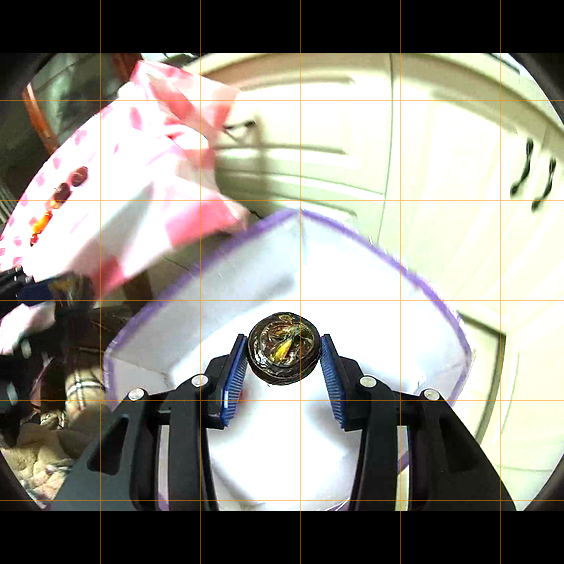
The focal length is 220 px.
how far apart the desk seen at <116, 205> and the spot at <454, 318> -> 28.8 cm
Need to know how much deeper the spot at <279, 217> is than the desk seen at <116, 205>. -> 11.6 cm
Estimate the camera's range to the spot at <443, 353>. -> 16.7 cm
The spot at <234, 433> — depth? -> 22.8 cm
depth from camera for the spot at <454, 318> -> 14.1 cm
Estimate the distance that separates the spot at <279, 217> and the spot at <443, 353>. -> 23.1 cm
